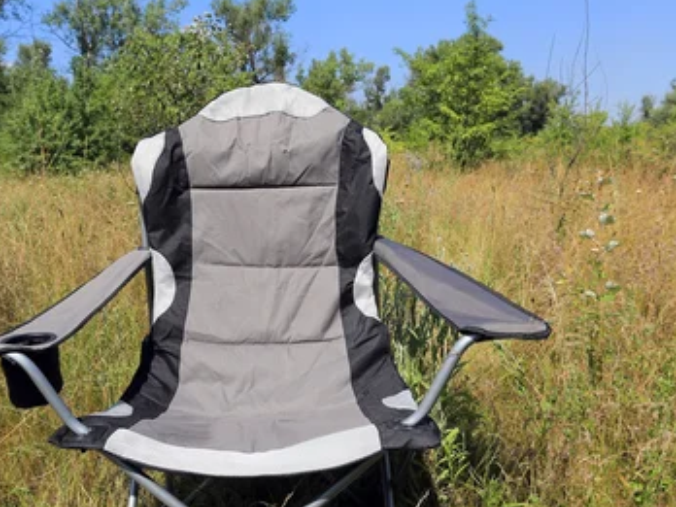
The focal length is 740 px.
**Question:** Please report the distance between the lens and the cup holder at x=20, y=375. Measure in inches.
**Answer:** About 37.4 in.

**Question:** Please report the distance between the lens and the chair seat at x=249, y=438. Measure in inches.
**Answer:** About 39.8 in.

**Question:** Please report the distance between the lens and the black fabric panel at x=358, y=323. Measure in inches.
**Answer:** About 49.2 in.

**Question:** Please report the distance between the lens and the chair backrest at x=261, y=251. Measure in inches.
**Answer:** About 51.4 in.

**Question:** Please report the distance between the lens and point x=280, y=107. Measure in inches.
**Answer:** About 51.7 in.

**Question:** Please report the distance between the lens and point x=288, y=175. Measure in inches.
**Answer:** About 50.9 in.

